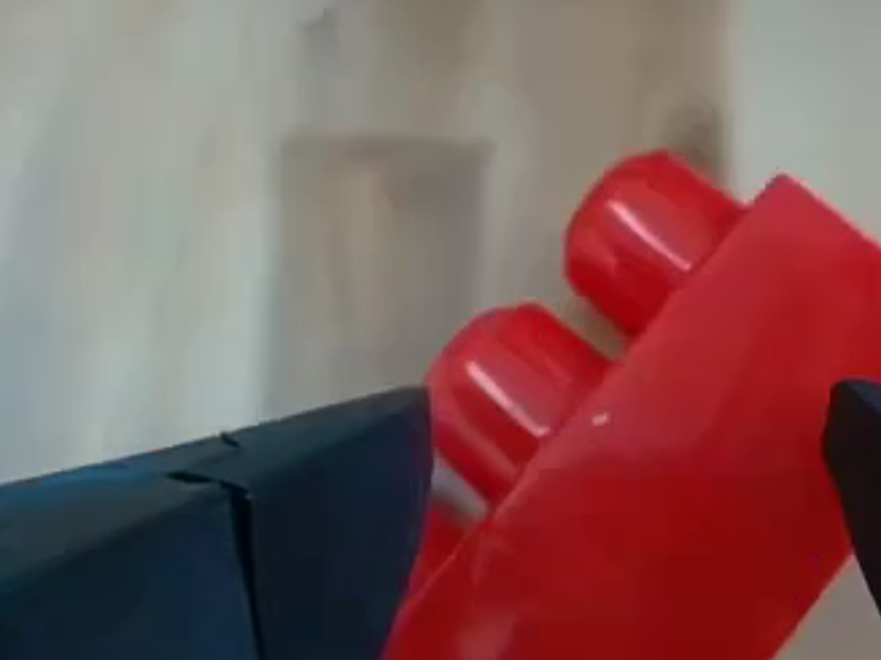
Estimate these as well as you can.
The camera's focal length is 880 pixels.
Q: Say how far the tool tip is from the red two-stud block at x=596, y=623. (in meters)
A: It measures 0.026 meters.
